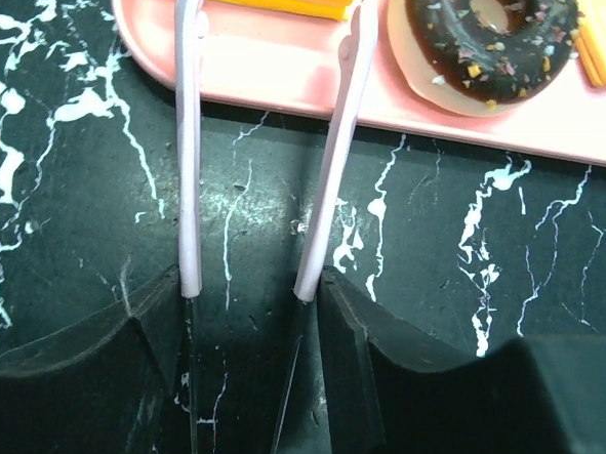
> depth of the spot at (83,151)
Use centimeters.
15 cm or so.
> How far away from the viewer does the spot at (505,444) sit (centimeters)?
4 cm, roughly.
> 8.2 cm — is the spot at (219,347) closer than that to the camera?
no
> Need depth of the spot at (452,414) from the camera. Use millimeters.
That's 48 mm.
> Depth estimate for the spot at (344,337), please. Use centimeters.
The camera is 9 cm from the spot at (344,337).
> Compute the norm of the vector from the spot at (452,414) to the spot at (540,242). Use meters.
Close to 0.16 m.
